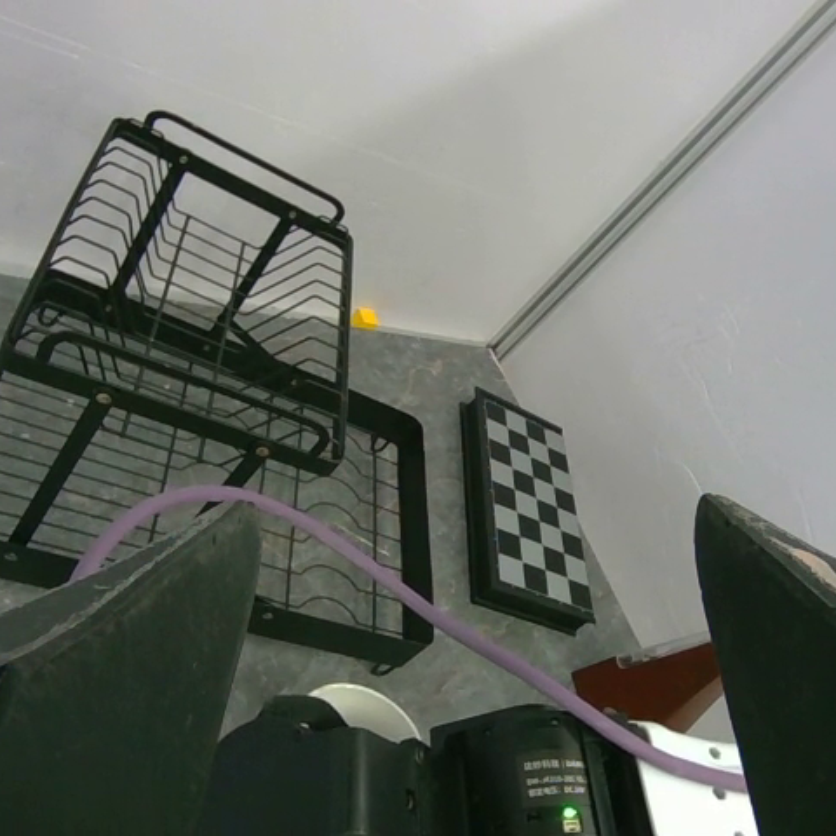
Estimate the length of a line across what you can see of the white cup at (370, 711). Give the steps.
Actual span ≈ 6.9 cm
Edge pixels: (315, 691), (416, 728)
Span in pixels = √((416 − 315)² + (728 − 691)²) = 108 px
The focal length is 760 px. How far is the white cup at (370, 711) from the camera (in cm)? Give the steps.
Distance from the camera = focal length × actual span / span in pixels = 760 × 6.9 / 108 = 48.6 cm
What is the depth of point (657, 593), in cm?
101.5
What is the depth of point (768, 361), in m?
0.925
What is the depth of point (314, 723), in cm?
27.0
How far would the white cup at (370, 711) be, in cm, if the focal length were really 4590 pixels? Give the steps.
Distance from the camera = focal length × actual span / span in pixels = 4590 × 6.9 / 108 = 293.2 cm
